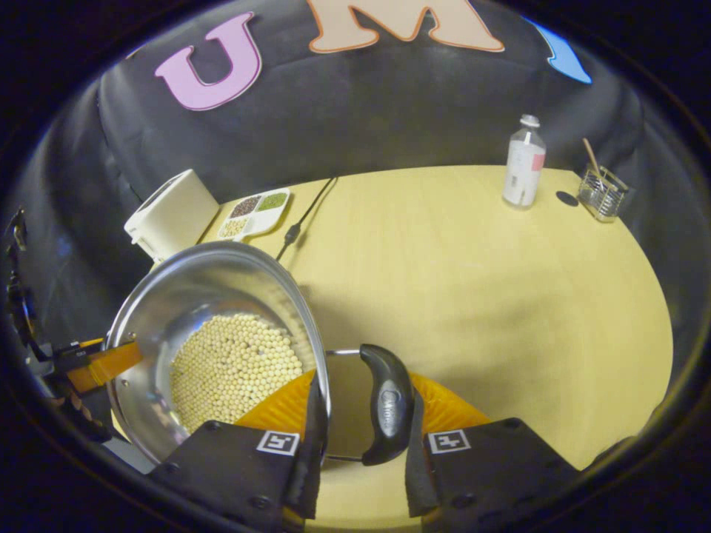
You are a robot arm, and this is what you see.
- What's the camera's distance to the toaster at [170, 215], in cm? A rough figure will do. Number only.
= 38
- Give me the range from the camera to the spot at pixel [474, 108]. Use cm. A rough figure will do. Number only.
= 32
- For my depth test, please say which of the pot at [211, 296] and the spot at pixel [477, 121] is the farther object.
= spot at pixel [477, 121]
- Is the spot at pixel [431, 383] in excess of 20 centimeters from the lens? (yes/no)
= no
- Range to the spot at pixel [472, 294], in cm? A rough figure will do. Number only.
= 27
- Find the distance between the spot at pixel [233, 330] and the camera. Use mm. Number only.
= 215
